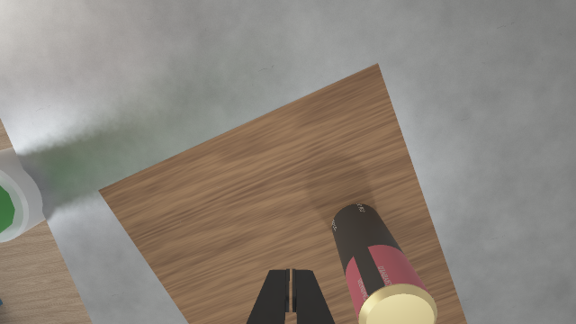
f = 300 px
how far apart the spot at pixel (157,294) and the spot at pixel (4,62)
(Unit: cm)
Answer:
Somewhere around 28.2 centimeters.
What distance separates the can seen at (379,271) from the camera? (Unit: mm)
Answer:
Estimated at 210 millimeters.
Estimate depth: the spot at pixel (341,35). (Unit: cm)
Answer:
Estimated at 27.2 centimeters.
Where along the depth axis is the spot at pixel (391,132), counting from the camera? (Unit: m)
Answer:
0.297 meters.
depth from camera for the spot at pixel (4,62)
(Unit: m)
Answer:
About 0.277 meters.
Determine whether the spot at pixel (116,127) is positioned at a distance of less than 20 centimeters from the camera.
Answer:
no
